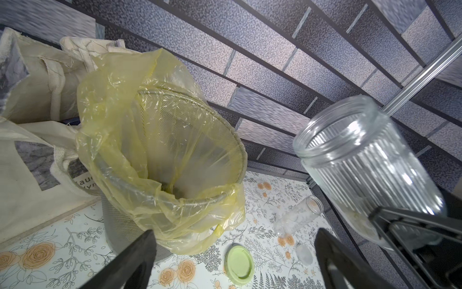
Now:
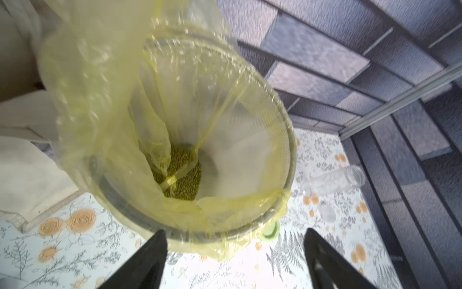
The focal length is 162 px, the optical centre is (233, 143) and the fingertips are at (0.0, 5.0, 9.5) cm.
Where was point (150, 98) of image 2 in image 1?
[137, 127]
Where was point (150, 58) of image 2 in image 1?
[141, 100]
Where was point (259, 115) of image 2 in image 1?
[222, 146]
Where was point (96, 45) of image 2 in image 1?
[117, 78]
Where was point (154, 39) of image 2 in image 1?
[146, 90]
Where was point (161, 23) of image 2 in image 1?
[152, 81]
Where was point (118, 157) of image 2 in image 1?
[109, 145]
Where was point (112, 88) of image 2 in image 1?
[120, 95]
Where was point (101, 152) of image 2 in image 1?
[104, 133]
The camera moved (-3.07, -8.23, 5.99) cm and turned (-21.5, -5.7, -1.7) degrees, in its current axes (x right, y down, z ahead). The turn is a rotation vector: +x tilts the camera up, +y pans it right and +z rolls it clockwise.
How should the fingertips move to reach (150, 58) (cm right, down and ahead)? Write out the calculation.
In image 1: (141, 100)
Lens distortion: small
Without the rotation = (141, 100) rotated by (21.5, 5.7, 1.7) degrees = (148, 26)
Disparity in y = 26 - 58 = -32 px
Pixels from centre = 26 - 143 = -117 px
Depth = (focal length · move down - pixels from centre · move ahead) / disparity = (162 · (-8.23) - (-117) · 5.99) / (-32) = (-1333.26 - (-700.83)) / (-32) = -632.43 / (-32) = 19.8 cm
Right of the camera ≈ -10.2 cm
Down from the camera ≈ -9.7 cm
Offset = (right, down, depth) - fingertips = (-10.2, -9.7, 19.8) - (0.0, 5.0, 9.5) = (-10.2, -14.7, 10.3) cm
Between the fingers? no
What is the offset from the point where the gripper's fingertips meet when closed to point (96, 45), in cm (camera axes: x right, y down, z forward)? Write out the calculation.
In image 1: (117, 78)
Lens distortion: small
Without the rotation = (117, 78) rotated by (21.5, 5.7, 1.7) degrees = (117, -5)
Disparity in y = -5 - 45 = -50 px
Pixels from centre = -5 - 143 = -148 px
Depth = (focal length · move down - pixels from centre · move ahead) / disparity = (162 · (-8.23) - (-148) · 5.99) / (-50) = (-1333.26 - (-886.52)) / (-50) = -446.74 / (-50) = 8.9 cm
Right of the camera ≈ -7.5 cm
Down from the camera ≈ -5.0 cm
Offset = (right, down, depth) - fingertips = (-7.5, -5.0, 8.9) - (0.0, 5.0, 9.5) = (-7.5, -10.0, -0.6) cm
Between the fingers? no
